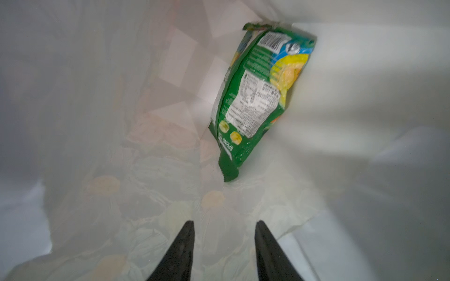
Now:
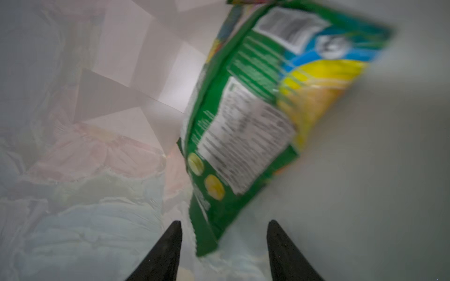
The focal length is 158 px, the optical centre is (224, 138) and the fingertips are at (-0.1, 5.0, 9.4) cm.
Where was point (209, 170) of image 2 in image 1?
[232, 128]
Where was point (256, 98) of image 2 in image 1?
[259, 79]
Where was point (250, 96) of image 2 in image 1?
[256, 79]
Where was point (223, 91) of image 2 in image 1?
[240, 79]
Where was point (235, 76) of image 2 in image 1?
[247, 69]
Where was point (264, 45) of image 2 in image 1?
[262, 51]
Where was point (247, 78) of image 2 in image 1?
[254, 69]
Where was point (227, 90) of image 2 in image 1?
[243, 78]
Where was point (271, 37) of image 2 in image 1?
[265, 47]
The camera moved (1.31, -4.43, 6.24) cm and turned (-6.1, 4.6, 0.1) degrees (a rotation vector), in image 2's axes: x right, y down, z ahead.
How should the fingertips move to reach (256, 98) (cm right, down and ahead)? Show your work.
In image 1: (259, 79)
Lens distortion: small, but non-square pixels can throw off triangulation
Depth by eye ≈ 8.7 cm
Right of the camera = (x − centre x) × depth / focal length = (256 − 224) × 8.7 / 158 = 1.8 cm
Down from the camera = (y − centre y) × depth / focal length = (98 − 138) × 8.7 / 158 = -2.2 cm
Offset = (right, down, depth) − fingertips = (1.8, -2.2, 8.7) − (-0.1, 5.0, 9.4) = (1.9, -7.2, -0.7) cm
Would the fingertips close on that exact spot? no
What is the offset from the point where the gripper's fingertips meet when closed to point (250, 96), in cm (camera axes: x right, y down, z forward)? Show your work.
In image 1: (256, 79)
Lens distortion: small, but non-square pixels can throw off triangulation
Depth by eye ≈ 8.9 cm
Right of the camera ≈ 1.5 cm
Down from the camera ≈ -2.2 cm
Offset = (right, down, depth) − fingertips = (1.5, -2.2, 8.9) − (-0.1, 5.0, 9.4) = (1.6, -7.2, -0.5) cm
Would the fingertips close on that exact spot? no
